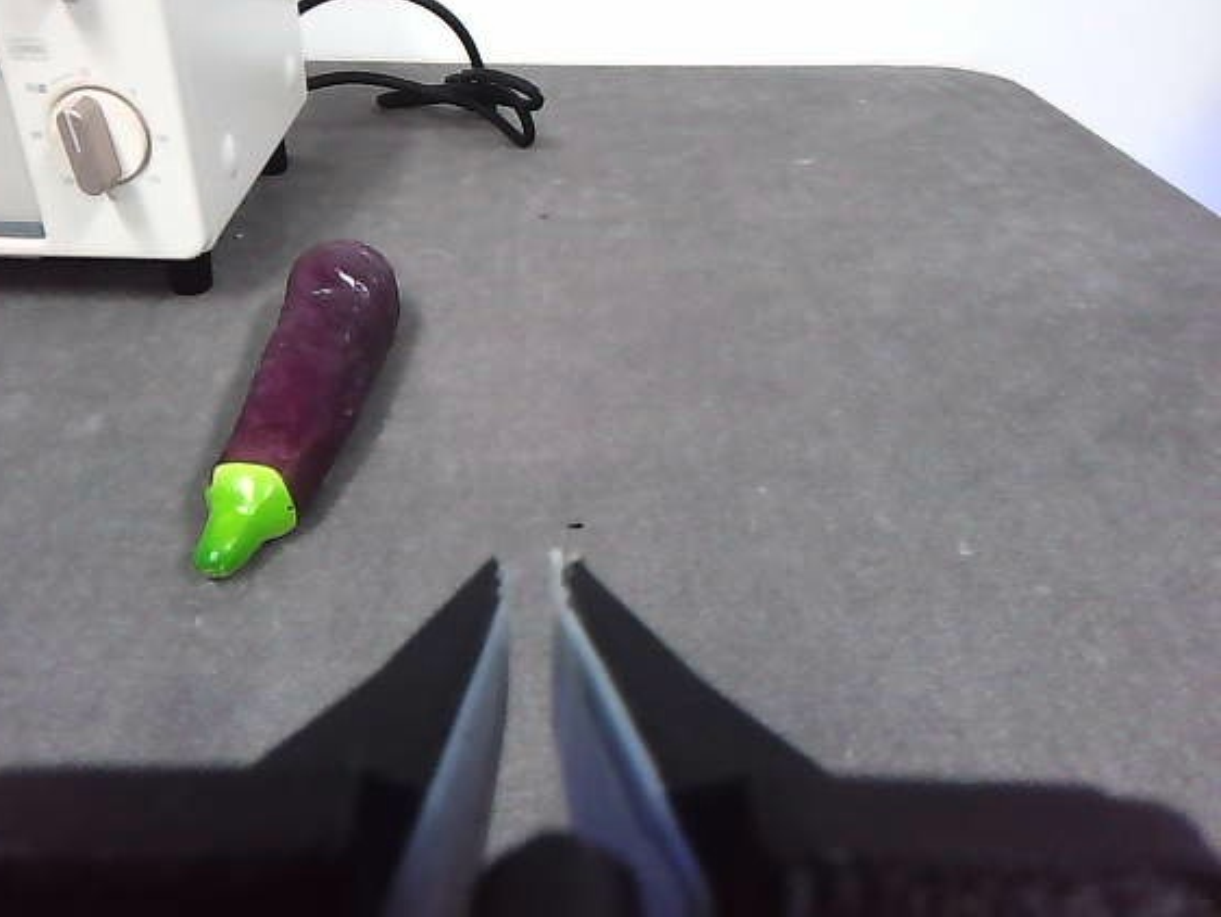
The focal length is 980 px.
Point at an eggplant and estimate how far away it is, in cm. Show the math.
Pixel: (305, 403)
Endpoints: (248, 395), (347, 434)
Span in pixels = sqrt((347 - 248)**2 + (434 - 395)**2) = 106 px
Physical span ~ 3.4 cm
Distance from the camera = focal length * physical span / span in pixels = 980 * 3.4 / 106 = 31.4 cm
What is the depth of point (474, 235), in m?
0.49
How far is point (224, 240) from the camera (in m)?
0.47
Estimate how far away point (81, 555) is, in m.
0.29
